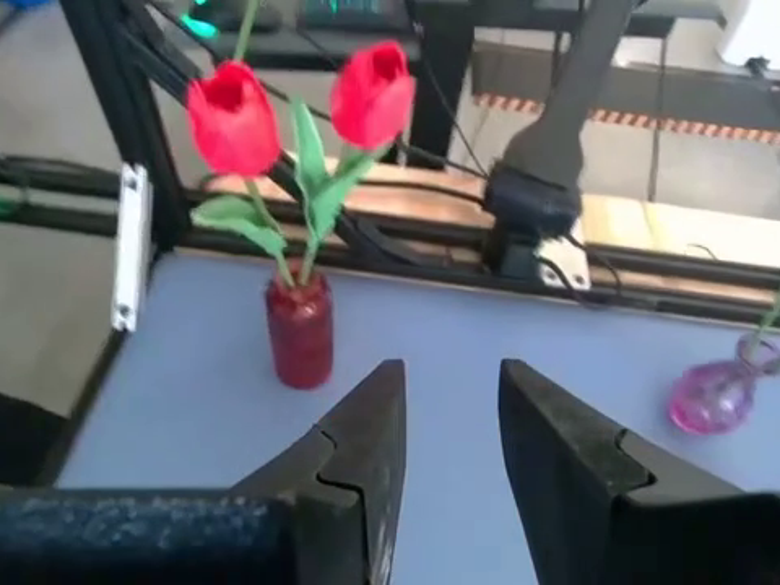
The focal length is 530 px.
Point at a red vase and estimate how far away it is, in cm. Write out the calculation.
Location: (301, 332)
Edge pixels: (268, 332), (331, 330)
Apparent size = √((331 − 268)² + (332 − 330)²) = 63 px
Physical size ≈ 5.0 cm
Depth = focal length × physical size ÷ apparent size = 530 × 5.0 ÷ 63 = 42.1 cm
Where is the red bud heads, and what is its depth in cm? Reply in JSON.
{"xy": [231, 117], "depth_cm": 23.7}
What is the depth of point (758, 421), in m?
0.50
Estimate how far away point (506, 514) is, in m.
0.43
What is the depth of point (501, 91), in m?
2.28
